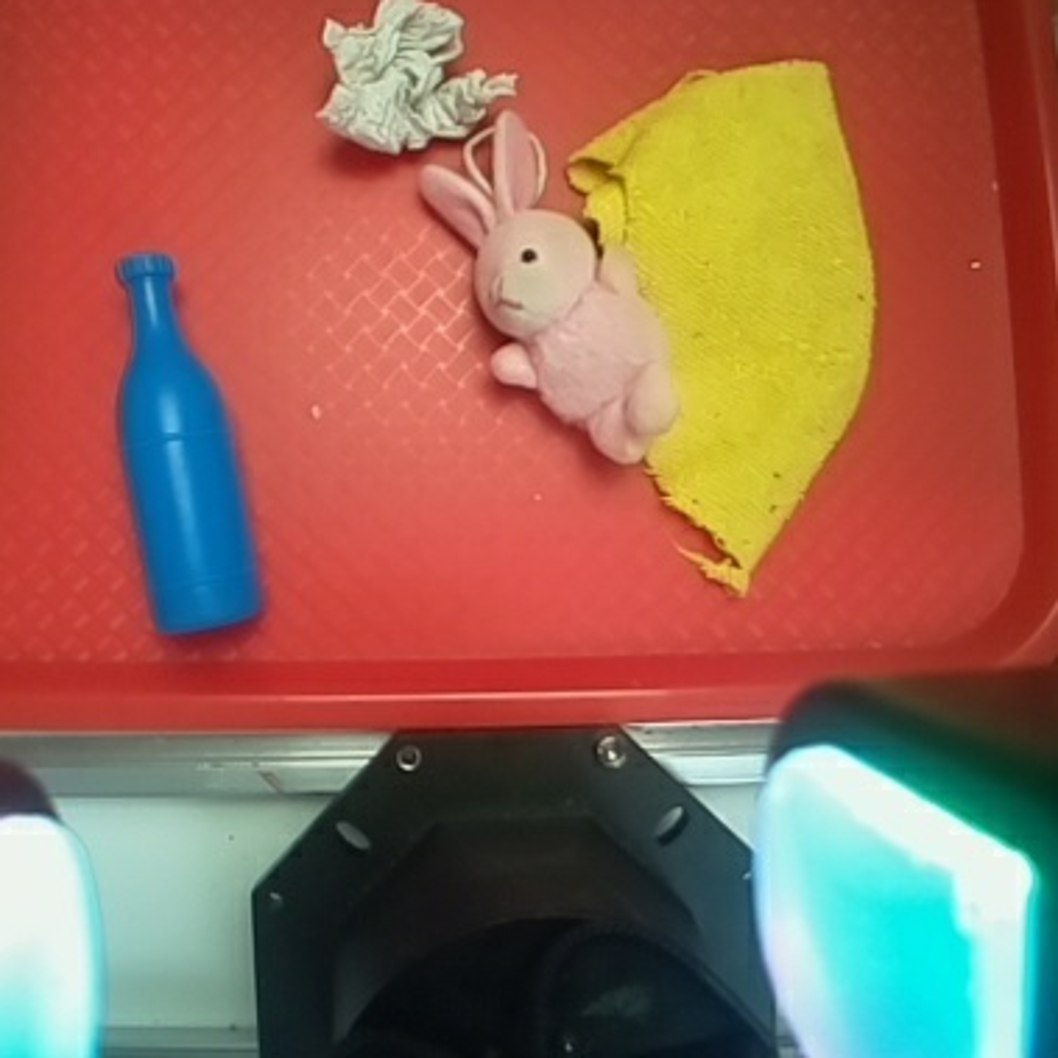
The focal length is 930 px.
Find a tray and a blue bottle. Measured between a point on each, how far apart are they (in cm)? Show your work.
Tray: pixel (9, 60), depth ≈ 28.8 cm
Blue bottle: pixel (188, 459), depth ≈ 25.8 cm
Gap across the image ≈ 14.7 cm
Depth gap = 28.8 - 25.8 = 3.0 cm
Straight-line distance = √(gap across the image² + depth gap²) = √(14.7² + 3.0²) = 15.0 cm
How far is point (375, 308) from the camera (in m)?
0.287
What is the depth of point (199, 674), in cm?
27.6
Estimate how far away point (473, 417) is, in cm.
28.6
